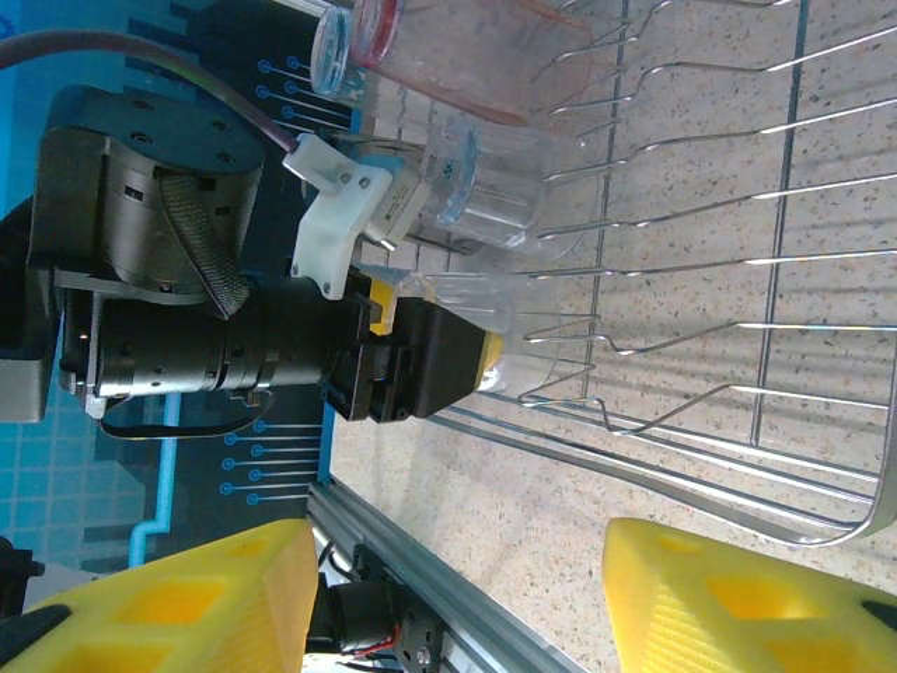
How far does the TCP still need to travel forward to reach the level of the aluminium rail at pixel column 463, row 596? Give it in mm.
Something like 265 mm.

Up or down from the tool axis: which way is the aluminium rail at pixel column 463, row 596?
Shift down.

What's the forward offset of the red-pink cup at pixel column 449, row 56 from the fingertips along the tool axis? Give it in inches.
Around 12 in forward.

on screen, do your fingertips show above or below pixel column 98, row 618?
In the image, the fingertips are above pixel column 98, row 618.

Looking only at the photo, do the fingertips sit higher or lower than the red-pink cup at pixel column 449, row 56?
The fingertips are lower in the photo.

